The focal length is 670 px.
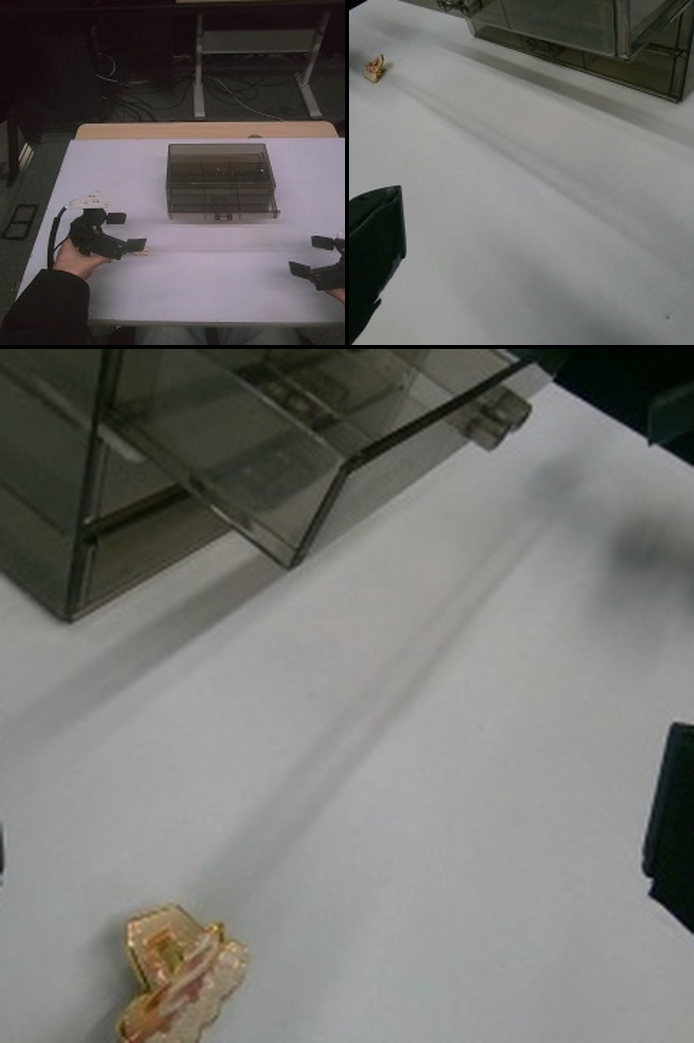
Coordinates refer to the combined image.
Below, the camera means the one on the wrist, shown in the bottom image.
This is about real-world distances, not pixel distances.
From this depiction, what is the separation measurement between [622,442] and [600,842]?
1.302 feet

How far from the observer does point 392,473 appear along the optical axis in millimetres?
173

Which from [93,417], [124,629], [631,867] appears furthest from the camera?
[631,867]

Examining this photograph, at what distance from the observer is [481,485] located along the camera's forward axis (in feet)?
1.310

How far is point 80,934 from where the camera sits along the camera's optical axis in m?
0.155

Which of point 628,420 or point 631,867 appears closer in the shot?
point 631,867

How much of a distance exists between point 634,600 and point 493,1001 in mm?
262

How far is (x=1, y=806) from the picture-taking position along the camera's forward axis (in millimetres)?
165

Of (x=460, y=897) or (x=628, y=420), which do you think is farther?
(x=628, y=420)

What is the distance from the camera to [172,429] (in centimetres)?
15.5

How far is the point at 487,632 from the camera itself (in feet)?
1.012

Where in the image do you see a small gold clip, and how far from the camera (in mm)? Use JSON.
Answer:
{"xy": [181, 983], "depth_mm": 150}

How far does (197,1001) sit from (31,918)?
0.045 metres

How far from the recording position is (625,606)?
376 millimetres

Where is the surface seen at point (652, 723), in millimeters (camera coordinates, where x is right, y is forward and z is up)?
(136, 318, -13)

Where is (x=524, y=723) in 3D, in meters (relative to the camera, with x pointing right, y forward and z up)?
(0.070, 0.279, -0.011)

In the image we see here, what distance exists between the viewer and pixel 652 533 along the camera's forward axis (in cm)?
45.2

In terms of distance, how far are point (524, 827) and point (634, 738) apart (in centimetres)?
9.1
